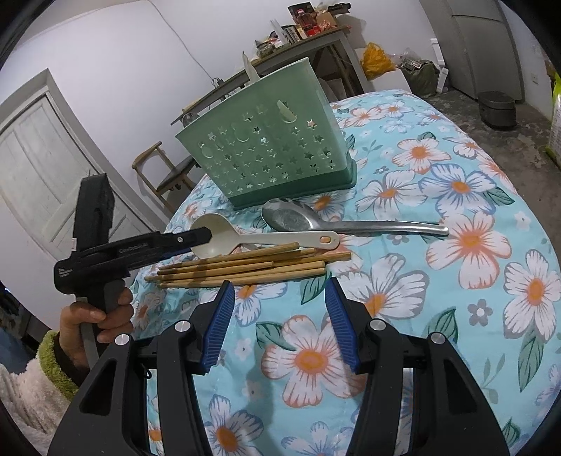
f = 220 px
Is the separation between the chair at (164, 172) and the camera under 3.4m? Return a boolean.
True
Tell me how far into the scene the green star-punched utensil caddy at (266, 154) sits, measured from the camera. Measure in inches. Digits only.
8.9
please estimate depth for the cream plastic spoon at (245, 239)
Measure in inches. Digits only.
9.0
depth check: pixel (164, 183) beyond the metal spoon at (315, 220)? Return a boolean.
True
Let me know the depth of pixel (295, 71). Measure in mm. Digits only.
145
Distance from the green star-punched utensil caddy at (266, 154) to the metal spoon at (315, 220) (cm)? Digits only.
9.1
